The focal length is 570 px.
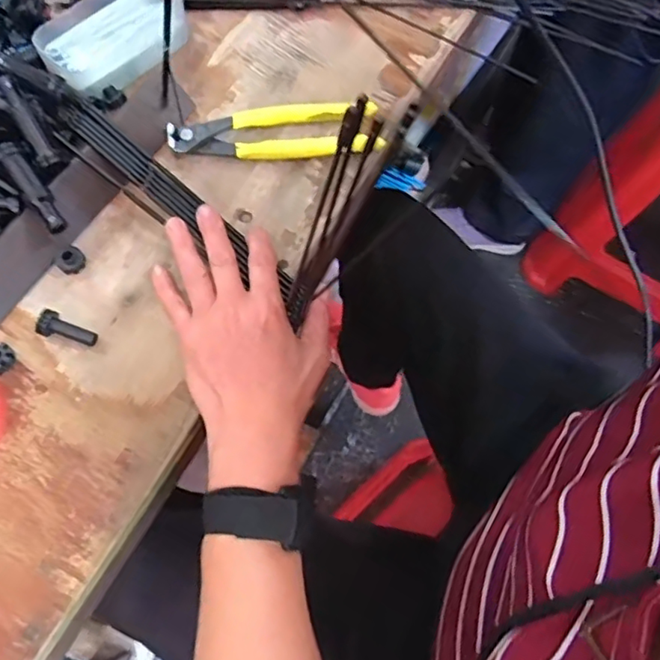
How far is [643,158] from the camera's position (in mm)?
898

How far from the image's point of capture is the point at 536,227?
1179 mm

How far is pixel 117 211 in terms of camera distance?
0.434 metres

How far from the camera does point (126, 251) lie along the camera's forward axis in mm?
422

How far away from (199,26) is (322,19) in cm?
11.2

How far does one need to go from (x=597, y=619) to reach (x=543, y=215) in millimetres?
1023

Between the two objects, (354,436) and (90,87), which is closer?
(90,87)

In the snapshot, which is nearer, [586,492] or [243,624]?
[586,492]

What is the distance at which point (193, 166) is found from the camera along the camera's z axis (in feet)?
1.476

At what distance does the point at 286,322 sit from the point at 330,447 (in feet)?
2.609

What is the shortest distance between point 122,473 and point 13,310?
0.471ft

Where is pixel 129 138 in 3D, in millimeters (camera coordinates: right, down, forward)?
(-152, -145, 431)

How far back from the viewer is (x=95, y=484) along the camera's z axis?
35.5cm

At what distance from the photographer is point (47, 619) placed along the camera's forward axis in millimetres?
326

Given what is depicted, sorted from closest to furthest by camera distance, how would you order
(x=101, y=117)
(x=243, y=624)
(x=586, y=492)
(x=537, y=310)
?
(x=586, y=492)
(x=243, y=624)
(x=101, y=117)
(x=537, y=310)

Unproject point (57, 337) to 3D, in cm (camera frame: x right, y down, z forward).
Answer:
(-18.6, 0.5, 38.9)

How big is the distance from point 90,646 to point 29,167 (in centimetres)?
48.7

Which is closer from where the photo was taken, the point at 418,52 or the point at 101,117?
the point at 101,117

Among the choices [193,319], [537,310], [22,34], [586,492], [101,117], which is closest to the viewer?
[586,492]

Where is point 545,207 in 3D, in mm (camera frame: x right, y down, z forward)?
(427, -243, 1133)

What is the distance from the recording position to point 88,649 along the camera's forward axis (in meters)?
0.591

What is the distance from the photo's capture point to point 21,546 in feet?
1.117

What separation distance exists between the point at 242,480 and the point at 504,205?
3.270 feet
